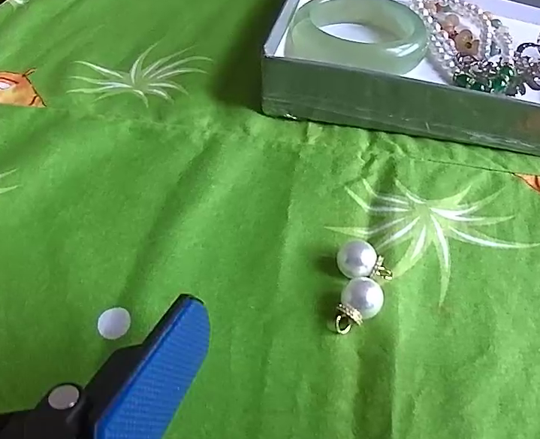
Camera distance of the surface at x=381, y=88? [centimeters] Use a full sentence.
Relative to the camera, the surface at x=381, y=88 sits at a depth of 19 centimeters.
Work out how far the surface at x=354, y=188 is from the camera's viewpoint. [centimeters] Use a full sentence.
In this image, the depth of the surface at x=354, y=188 is roughly 18 centimeters.
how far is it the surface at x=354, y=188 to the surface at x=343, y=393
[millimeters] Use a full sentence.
As the crow flies, the surface at x=354, y=188 to the surface at x=343, y=393 is 85 millimeters.
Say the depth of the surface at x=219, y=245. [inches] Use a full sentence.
Looking through the camera, the surface at x=219, y=245 is about 7 inches away.
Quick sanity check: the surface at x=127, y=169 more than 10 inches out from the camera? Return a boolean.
False
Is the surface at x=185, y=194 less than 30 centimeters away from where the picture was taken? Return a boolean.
True
